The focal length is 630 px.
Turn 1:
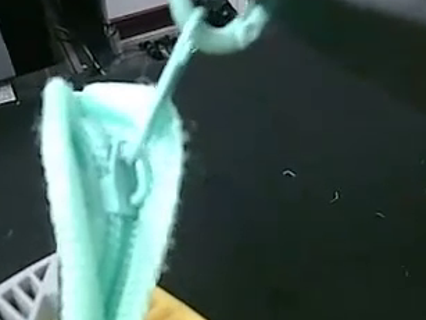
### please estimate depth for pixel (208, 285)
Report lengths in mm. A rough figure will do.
383 mm

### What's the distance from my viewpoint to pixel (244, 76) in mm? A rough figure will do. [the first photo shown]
555 mm

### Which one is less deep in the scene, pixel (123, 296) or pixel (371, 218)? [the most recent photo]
Pixel (123, 296)

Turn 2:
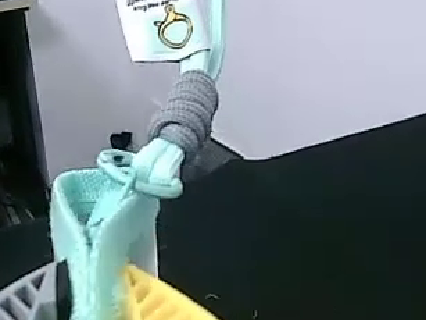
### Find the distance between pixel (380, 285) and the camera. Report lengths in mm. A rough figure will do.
522 mm

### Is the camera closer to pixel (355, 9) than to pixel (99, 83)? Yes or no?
Yes

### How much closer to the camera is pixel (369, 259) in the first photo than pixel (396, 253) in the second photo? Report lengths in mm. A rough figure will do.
158 mm

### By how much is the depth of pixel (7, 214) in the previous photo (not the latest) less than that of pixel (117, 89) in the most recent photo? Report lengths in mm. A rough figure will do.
1398 mm

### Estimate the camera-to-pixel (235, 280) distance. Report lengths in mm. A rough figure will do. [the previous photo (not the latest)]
387 mm

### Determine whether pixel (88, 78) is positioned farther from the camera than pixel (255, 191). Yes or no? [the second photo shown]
Yes

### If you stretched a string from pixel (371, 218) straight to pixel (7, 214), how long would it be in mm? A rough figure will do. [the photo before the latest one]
245 mm

